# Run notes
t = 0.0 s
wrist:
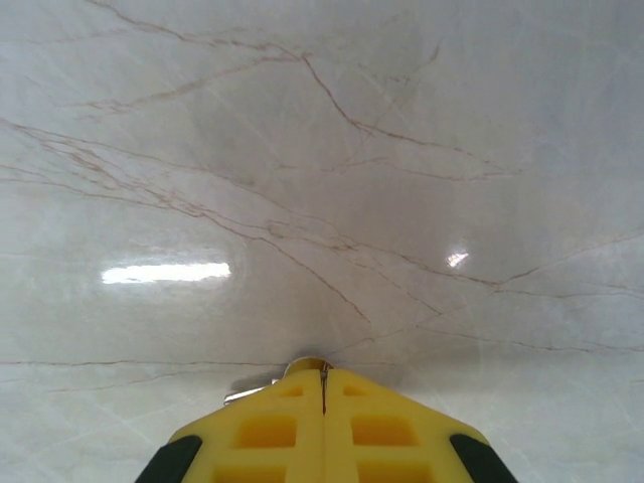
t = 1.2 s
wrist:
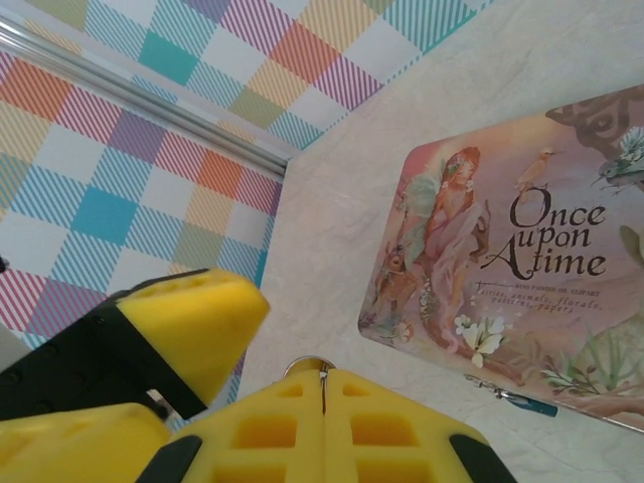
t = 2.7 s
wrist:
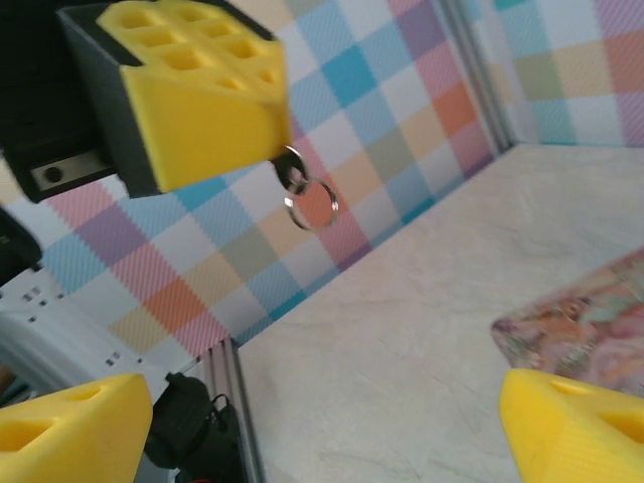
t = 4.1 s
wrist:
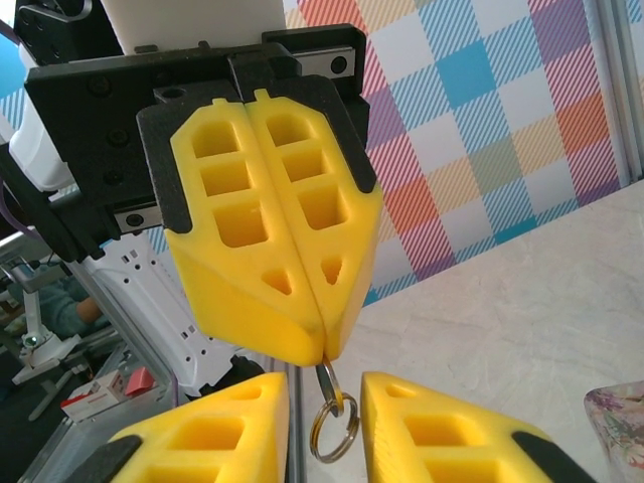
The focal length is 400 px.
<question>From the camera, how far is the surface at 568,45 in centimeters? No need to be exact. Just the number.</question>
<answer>68</answer>
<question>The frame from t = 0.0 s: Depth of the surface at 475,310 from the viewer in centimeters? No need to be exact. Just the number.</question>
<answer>9</answer>
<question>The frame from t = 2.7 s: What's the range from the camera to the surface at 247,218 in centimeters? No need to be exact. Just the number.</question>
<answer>76</answer>
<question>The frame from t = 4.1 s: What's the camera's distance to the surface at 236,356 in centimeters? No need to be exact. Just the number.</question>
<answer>48</answer>
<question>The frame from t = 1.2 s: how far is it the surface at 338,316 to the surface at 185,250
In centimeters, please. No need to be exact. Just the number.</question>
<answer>39</answer>
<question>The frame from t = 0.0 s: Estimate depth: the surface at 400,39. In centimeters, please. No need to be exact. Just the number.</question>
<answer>7</answer>
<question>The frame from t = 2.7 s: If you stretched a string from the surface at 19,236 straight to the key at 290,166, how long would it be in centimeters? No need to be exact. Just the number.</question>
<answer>43</answer>
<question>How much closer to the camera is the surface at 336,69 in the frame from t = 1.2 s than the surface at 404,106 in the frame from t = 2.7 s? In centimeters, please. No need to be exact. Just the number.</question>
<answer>15</answer>
